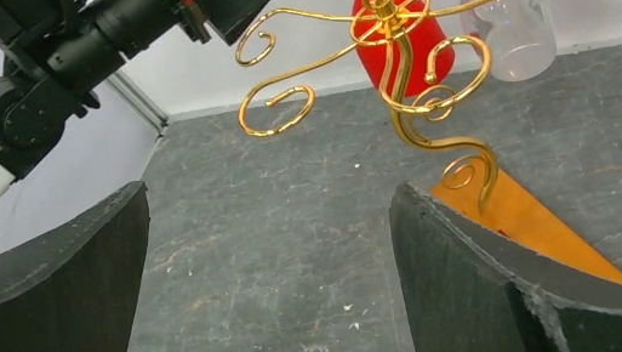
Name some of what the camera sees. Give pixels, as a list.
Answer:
- clear see-through wine glass [517, 32]

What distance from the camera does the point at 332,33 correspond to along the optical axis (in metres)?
0.785

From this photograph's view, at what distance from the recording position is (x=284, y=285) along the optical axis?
673mm

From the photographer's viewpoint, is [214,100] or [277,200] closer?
[277,200]

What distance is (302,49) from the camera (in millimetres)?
829

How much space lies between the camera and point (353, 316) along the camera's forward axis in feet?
1.972

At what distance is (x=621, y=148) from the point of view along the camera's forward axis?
56.3 centimetres

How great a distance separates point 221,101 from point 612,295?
3.129 feet

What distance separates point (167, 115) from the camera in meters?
1.095

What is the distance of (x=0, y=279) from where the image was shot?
7.8 centimetres

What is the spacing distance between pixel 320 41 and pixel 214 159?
0.902 ft

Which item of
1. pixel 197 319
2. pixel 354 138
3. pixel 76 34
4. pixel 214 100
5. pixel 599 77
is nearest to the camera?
pixel 76 34

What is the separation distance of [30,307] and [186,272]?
72.2cm

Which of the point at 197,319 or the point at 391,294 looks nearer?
the point at 391,294

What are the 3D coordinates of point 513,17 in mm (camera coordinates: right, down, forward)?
(159, -125, 413)

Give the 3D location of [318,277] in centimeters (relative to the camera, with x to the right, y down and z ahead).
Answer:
(0.7, 12.2, 65.4)

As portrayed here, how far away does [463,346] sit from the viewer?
0.097m

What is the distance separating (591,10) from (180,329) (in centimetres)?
66.4
